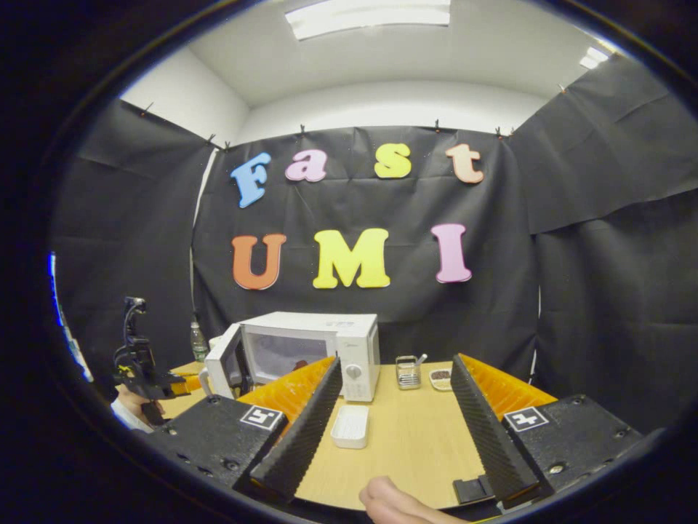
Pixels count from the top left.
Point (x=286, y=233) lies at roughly 115.3 cm from the camera.
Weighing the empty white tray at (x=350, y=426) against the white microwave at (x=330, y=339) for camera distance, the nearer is the empty white tray.
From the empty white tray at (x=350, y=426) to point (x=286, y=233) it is 99.8 cm.
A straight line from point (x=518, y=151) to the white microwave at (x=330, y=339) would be 133.8 cm long.
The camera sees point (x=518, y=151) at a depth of 85.6 cm.
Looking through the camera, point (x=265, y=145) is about 126.6 cm away.
